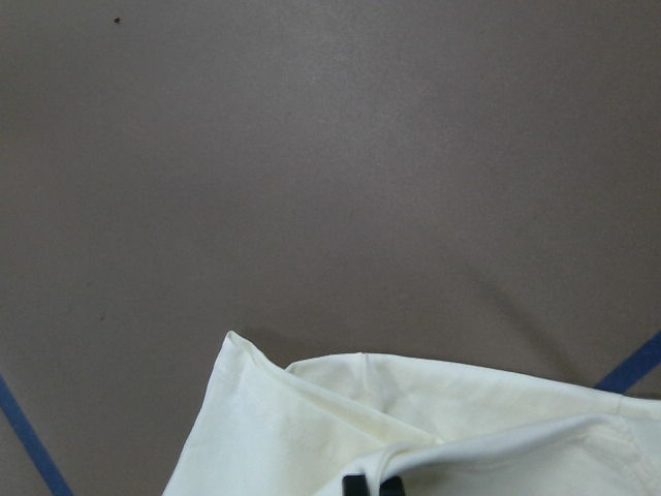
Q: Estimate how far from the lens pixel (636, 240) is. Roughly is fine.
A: By my estimate, pixel (636, 240) is 216 millimetres from the camera.
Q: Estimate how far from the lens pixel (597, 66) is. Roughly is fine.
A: By my estimate, pixel (597, 66) is 229 millimetres from the camera.
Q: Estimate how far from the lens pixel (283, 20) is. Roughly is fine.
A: By my estimate, pixel (283, 20) is 267 millimetres from the camera.
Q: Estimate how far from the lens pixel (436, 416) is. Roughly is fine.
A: By my estimate, pixel (436, 416) is 216 millimetres from the camera.
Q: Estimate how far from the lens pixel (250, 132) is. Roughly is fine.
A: By my estimate, pixel (250, 132) is 262 millimetres from the camera.
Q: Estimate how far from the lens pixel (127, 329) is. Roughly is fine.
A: By my estimate, pixel (127, 329) is 261 millimetres from the camera.
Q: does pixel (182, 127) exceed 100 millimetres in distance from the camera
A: Yes.
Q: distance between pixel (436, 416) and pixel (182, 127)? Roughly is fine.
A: Straight-line distance, pixel (436, 416) to pixel (182, 127): 203 millimetres.
